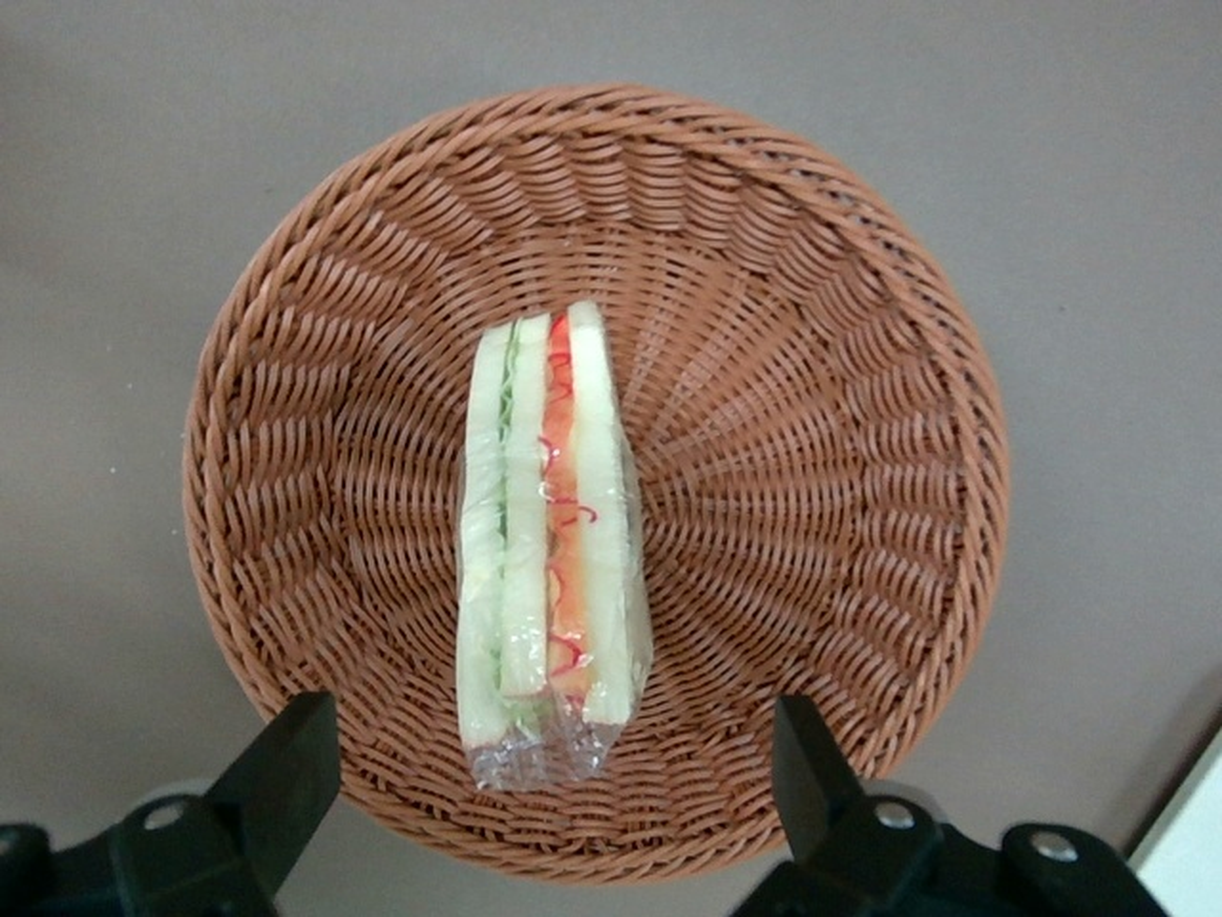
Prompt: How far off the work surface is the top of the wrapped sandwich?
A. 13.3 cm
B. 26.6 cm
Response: A.

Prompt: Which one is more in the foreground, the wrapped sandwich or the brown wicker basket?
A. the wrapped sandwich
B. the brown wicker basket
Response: A.

